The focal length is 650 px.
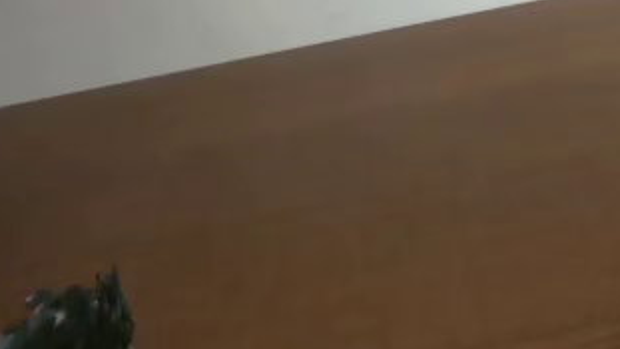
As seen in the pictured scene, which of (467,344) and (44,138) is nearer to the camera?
(467,344)

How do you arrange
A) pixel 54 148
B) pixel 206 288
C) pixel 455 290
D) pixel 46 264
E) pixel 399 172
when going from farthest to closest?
pixel 54 148 > pixel 46 264 > pixel 399 172 > pixel 206 288 > pixel 455 290

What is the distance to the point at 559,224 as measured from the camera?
13.47 inches

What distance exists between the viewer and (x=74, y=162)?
1.840 ft

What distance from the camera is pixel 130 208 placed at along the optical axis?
1.586 ft

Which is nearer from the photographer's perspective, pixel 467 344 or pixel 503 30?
pixel 467 344

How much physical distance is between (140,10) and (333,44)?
179 millimetres

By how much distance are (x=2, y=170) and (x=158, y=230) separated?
0.205m

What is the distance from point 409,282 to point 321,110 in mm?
211

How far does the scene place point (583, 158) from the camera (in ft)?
1.245

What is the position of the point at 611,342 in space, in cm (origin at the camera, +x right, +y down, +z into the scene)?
(13.3, 7.5, 27.6)

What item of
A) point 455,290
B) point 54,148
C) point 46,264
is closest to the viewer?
point 455,290

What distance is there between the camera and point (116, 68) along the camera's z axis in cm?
66.5

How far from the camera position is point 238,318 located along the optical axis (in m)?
0.363

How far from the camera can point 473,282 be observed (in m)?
0.330

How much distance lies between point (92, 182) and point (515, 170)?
1.040ft

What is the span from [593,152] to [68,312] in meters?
0.359

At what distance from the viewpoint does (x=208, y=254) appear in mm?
415

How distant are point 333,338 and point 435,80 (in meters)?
0.253

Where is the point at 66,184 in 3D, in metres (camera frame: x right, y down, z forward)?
(-0.179, 0.005, 0.536)

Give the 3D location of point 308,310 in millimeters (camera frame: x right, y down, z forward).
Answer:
(1, 70, 352)

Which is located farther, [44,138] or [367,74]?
[44,138]

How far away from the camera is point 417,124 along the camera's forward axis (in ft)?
1.527
